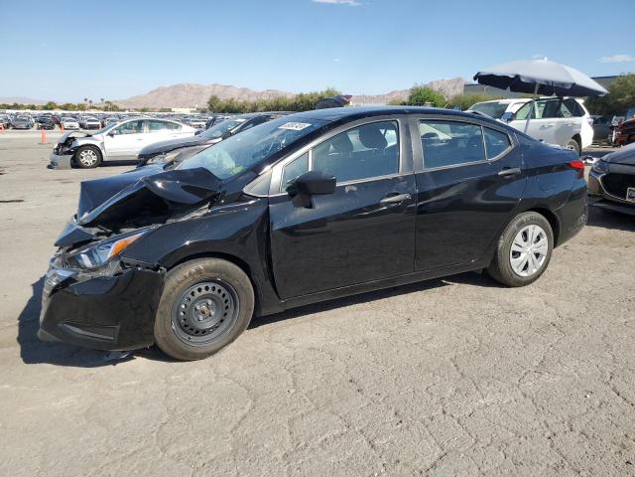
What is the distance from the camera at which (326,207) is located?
3.49m

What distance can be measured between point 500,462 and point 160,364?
2169 mm

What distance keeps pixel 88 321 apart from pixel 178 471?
1.18 m

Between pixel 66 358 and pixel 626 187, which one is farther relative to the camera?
pixel 626 187

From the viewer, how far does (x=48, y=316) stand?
10.1ft

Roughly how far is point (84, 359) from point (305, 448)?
1.78 m

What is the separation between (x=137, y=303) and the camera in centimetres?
301

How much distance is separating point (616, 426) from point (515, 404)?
19.8 inches

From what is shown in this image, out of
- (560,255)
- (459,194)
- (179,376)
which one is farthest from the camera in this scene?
(560,255)

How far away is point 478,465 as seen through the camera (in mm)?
2336

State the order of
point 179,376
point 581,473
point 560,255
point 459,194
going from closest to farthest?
point 581,473 < point 179,376 < point 459,194 < point 560,255

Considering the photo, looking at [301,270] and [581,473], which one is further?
[301,270]

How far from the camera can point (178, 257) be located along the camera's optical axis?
3088mm

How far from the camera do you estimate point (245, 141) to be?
13.8ft

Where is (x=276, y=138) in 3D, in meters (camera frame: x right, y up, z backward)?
(-0.33, 0.80, -3.89)

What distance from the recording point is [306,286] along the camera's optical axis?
11.6 ft

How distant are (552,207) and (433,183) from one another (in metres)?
1.40

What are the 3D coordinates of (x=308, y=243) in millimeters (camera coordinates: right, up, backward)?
(-67, -39, -3453)

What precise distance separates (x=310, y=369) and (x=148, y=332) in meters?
1.06

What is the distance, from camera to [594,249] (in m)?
5.70

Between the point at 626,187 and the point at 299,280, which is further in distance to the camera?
the point at 626,187

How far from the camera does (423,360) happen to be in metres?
3.29

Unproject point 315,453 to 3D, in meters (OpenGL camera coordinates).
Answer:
(-0.01, -1.07, -2.43)
